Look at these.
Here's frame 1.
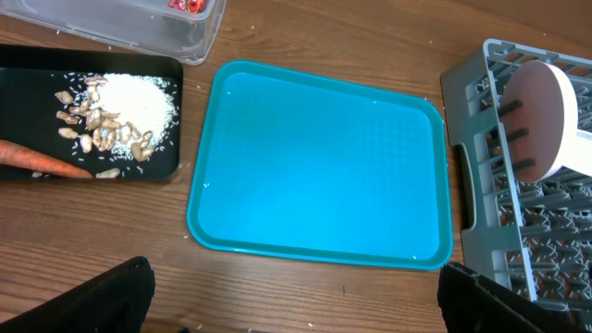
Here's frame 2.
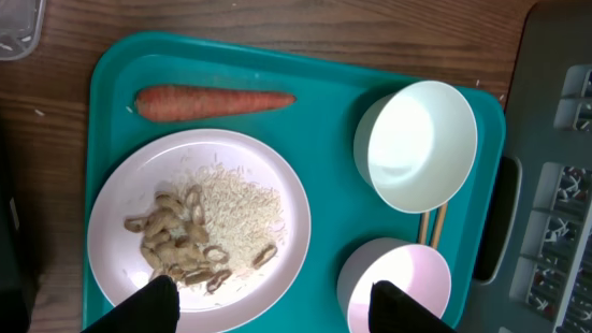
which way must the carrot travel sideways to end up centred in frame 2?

right

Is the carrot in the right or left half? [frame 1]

left

